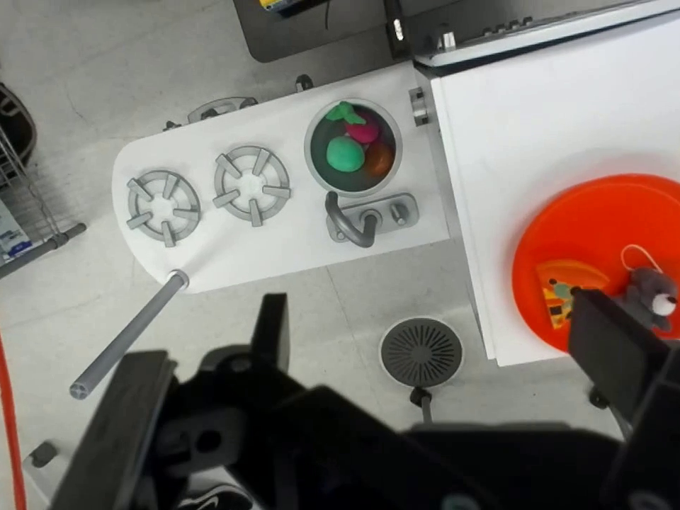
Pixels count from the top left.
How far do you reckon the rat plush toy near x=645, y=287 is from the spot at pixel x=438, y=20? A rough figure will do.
About 388 mm.
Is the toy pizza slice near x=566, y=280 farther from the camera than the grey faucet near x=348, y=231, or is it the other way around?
The grey faucet.
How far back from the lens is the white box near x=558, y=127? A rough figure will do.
About 464 mm.
